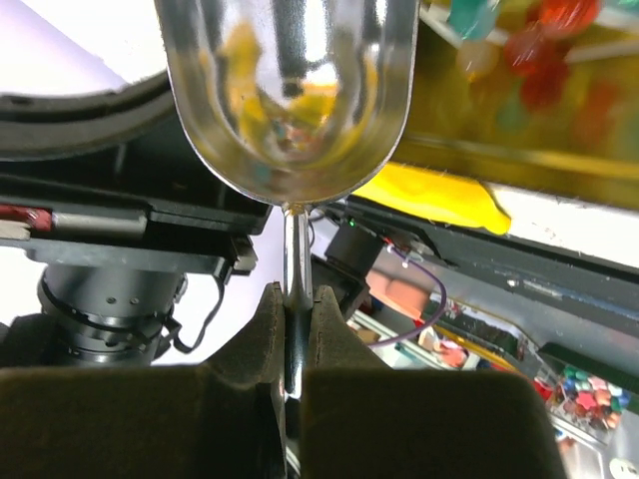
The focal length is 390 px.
**How far is the shiny metal spoon at x=290, y=90 from where the picture was taken in inches? Roughly is fine.**
4

**How far is point x=145, y=308 from where the picture was taken in inches? Roughly is fine.**
7

**How far is point x=191, y=219 from where the picture was taken in inches? Roughly is fine.**
6

**How far is point x=34, y=86 from where the picture was taken in inches? Roughly is fine.**
19

**How far is point x=359, y=460 from where the picture was taken in inches? Roughly is fine.**
1

**How far is point x=624, y=243 from where the picture was taken in inches? Roughly is fine.**
9

